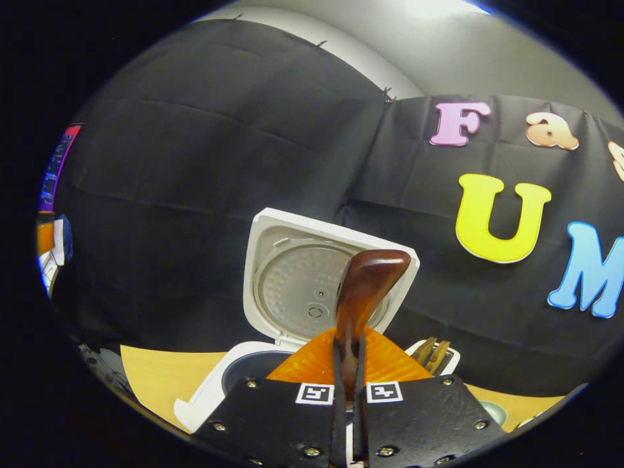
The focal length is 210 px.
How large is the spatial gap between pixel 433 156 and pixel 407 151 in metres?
0.163

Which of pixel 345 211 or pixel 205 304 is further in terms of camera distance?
pixel 345 211

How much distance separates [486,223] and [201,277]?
1061 millimetres

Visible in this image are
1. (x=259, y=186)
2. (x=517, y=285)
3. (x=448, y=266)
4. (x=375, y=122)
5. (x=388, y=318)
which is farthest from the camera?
(x=375, y=122)

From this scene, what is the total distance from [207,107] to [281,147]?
370mm

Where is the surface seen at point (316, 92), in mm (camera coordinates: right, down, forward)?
(-17, -755, 773)

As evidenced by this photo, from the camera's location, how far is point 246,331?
95.5 cm

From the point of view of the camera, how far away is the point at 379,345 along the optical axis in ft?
0.332

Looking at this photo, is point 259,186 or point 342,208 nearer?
point 259,186

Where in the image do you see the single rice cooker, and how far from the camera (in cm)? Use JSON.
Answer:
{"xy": [294, 305], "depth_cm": 28.9}

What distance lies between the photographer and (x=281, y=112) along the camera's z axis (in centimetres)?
72.6

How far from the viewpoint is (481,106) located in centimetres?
52.6

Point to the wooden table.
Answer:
(151, 377)

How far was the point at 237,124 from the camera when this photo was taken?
648 mm

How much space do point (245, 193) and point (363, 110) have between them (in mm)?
817

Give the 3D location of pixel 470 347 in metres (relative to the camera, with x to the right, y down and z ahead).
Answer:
(0.457, 0.396, 0.401)

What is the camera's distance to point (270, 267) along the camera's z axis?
268 mm

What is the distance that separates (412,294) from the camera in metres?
0.679

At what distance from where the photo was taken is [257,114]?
0.677m
